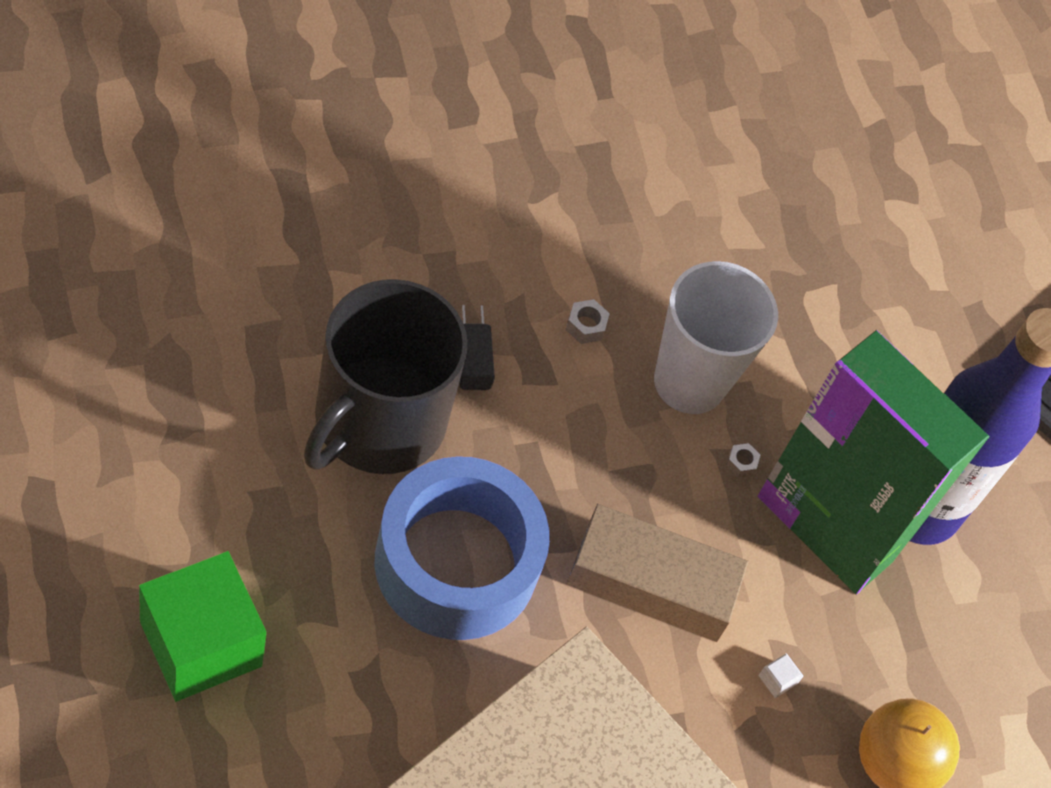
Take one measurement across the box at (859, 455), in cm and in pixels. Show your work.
True span ≈ 9.8 cm
Edges: (809, 408), (925, 518)
Apparent span = √((925 - 809)² + (518 - 408)²) = 160 px
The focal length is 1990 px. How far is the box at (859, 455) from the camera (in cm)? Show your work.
Depth = focal length · true span / apparent span = 1990 · 9.8 / 160 = 121.9 cm
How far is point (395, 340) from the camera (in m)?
1.312
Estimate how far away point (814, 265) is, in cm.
143.3
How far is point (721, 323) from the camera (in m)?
1.344
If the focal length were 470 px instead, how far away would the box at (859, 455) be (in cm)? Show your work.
Depth = focal length · true span / apparent span = 470 · 9.8 / 160 = 28.8 cm
